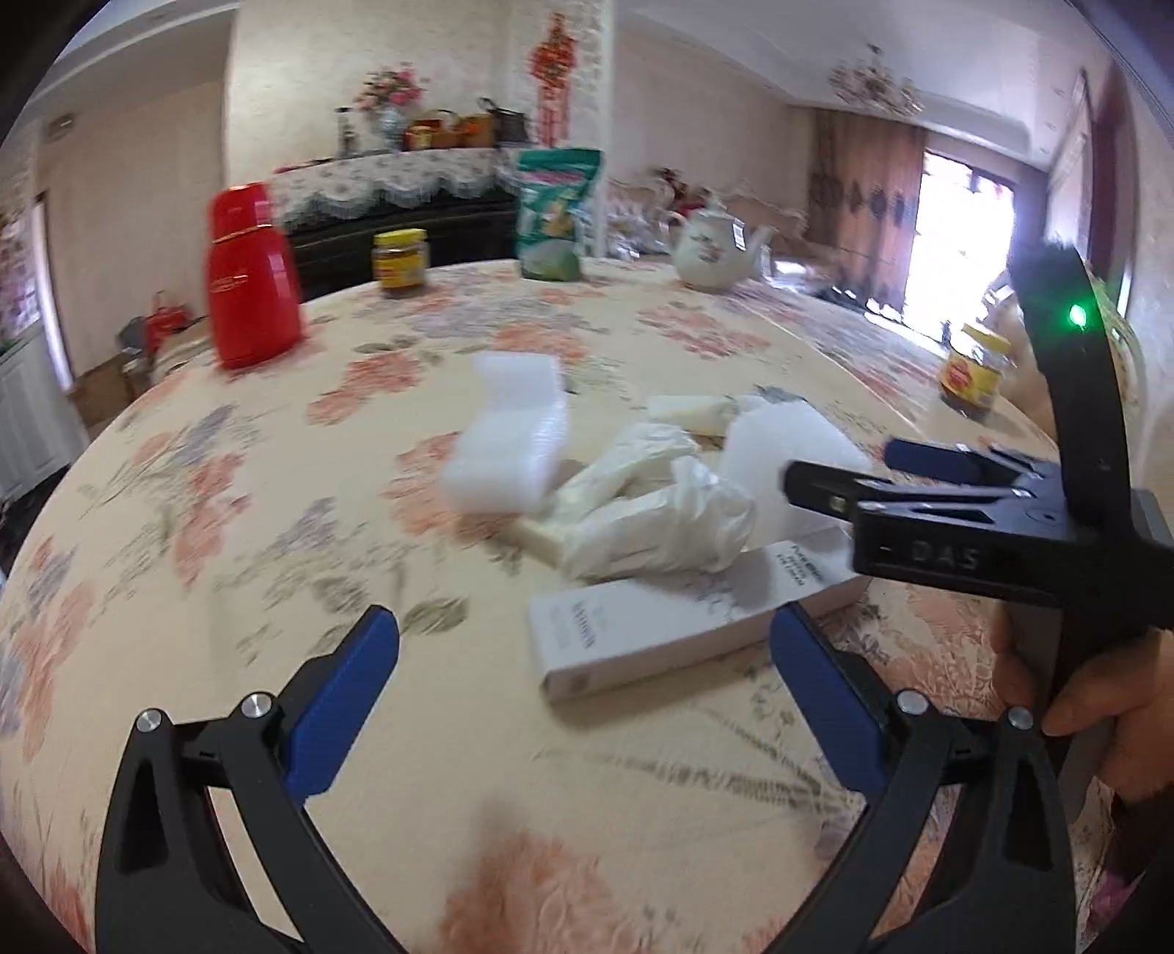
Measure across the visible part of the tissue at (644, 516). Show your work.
Physical size ≈ 7.0 cm
Opposite edges: (581, 521), (754, 510)
Apparent size = √((754 − 581)² + (521 − 510)²) = 173 px
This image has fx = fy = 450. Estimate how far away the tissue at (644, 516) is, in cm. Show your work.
Depth = focal length × physical size / apparent size = 450 × 7.0 / 173 = 18.2 cm
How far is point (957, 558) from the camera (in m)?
0.092
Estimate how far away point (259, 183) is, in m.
0.356
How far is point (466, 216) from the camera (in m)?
2.055
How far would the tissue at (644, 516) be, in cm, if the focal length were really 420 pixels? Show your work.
Depth = focal length × physical size / apparent size = 420 × 7.0 / 173 = 17.0 cm
